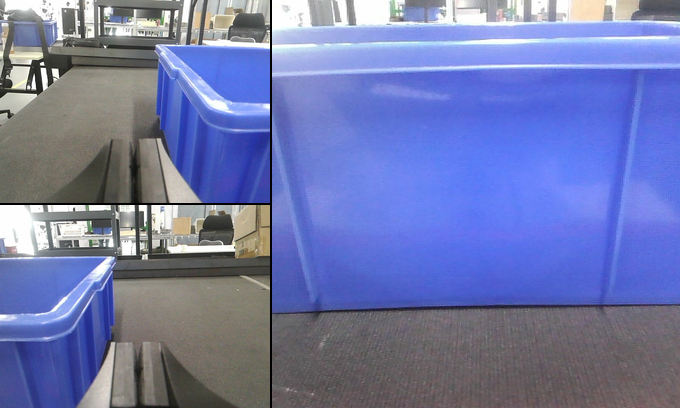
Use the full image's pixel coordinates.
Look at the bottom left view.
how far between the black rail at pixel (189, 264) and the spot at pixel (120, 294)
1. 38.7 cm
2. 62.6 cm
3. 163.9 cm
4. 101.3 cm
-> 1
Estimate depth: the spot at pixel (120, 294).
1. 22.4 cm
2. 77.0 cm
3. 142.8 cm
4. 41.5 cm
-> 2
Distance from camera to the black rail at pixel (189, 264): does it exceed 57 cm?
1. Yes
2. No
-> 1
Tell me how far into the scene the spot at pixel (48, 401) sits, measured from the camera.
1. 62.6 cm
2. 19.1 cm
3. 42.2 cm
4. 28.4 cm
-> 2
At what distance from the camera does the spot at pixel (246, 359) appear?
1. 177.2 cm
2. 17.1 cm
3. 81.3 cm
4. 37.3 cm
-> 4
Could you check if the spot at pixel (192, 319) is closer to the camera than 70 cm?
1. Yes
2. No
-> 1
